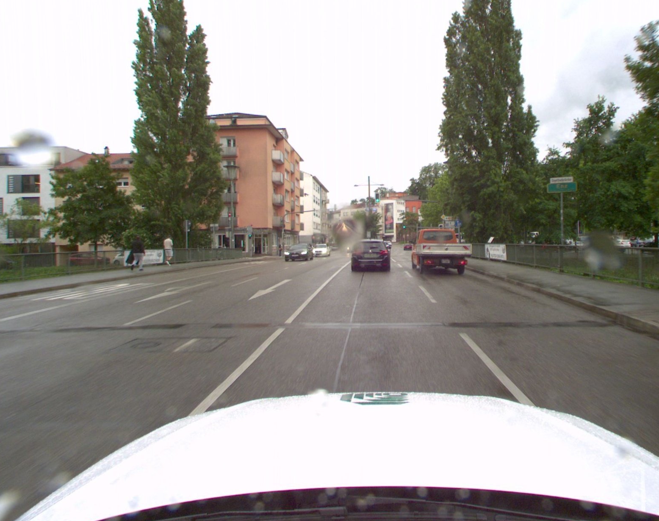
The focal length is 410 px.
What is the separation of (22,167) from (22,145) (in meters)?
3.62

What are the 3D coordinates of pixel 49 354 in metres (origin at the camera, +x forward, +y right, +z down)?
(6.12, -3.78, 1.25)

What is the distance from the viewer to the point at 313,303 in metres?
9.40

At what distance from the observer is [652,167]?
34.8 feet

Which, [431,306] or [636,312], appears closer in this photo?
[636,312]

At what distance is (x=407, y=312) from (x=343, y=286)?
4.27 m

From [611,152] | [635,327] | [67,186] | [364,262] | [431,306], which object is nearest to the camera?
[635,327]

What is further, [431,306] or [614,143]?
[614,143]

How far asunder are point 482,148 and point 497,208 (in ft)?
19.3

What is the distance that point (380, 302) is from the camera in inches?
361

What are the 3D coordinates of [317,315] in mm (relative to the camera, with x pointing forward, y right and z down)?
(8051, -199, 1035)

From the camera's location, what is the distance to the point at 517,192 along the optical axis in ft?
122

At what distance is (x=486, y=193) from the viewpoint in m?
34.8

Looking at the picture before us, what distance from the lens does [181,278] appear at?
1674cm

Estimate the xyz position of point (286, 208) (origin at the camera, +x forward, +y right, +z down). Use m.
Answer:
(57.88, -5.76, -7.30)

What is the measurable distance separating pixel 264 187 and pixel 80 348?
47.0 meters

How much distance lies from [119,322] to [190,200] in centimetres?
3413

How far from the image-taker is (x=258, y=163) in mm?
51780

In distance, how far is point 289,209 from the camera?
60757 millimetres

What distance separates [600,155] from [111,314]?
4198 centimetres

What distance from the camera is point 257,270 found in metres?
19.8

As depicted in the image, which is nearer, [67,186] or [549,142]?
[549,142]

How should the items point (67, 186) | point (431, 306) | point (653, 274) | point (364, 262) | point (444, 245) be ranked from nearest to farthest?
1. point (431, 306)
2. point (653, 274)
3. point (444, 245)
4. point (364, 262)
5. point (67, 186)
